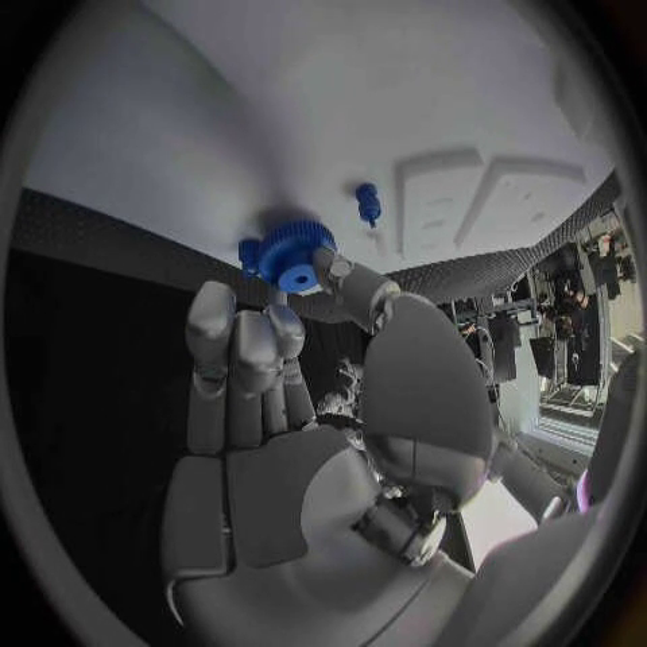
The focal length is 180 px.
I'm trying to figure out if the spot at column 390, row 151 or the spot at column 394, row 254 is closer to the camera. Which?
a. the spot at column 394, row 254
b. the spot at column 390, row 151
b.

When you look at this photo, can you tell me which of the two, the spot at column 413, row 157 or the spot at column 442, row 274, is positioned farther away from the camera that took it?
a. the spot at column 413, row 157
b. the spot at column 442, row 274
b.

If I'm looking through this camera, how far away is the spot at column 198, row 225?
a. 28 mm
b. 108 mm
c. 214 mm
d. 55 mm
b.

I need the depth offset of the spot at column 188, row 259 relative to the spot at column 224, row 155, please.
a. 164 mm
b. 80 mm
b.

